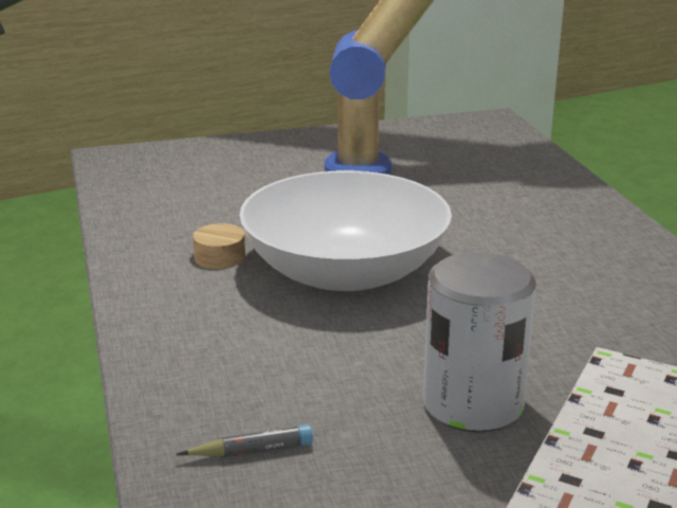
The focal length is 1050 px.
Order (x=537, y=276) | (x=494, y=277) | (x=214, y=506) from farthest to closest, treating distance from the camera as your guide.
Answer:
(x=537, y=276)
(x=494, y=277)
(x=214, y=506)

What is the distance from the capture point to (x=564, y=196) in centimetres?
111.7

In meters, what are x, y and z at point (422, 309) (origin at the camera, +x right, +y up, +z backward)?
(0.072, -0.048, -0.900)

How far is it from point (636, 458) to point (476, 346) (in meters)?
0.130

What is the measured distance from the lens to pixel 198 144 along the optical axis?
1.255 meters

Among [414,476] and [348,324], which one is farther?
[348,324]

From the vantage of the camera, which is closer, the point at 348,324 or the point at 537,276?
the point at 348,324

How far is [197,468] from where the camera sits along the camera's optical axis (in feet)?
2.322

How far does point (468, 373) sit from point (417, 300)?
0.664 feet

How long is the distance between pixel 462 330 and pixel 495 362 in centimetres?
3.3

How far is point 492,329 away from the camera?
0.701 metres

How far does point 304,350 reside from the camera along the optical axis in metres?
0.841

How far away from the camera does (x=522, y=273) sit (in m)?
0.724

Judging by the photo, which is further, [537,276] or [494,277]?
[537,276]

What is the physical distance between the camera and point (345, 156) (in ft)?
3.609

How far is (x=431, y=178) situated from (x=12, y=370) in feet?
5.419

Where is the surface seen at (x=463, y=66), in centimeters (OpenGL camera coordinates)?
(35.0, 52.4, -292.2)

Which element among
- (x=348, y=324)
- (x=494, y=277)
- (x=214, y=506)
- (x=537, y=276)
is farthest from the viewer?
(x=537, y=276)

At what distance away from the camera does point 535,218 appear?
1067 mm

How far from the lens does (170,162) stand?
1.203 m

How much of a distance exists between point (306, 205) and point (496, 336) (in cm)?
35.7

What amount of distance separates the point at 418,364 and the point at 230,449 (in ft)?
0.598

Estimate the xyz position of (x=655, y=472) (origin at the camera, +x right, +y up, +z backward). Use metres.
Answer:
(0.188, -0.130, -0.621)
